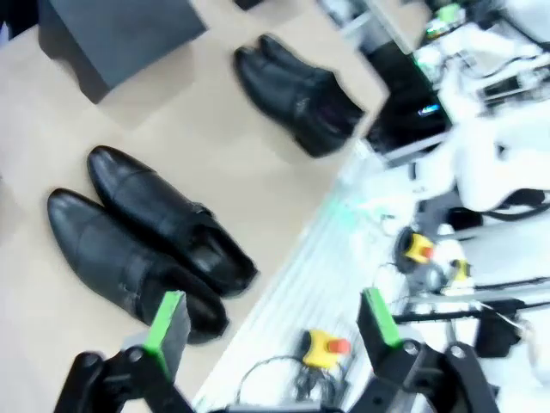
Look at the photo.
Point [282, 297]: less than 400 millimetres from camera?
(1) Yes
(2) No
2

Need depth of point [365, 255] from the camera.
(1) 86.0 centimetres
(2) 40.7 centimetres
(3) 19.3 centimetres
1

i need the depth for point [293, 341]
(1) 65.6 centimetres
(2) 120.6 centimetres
1

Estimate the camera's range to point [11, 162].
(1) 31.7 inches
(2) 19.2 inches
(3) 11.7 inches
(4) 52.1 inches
3

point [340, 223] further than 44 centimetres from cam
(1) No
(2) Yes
2

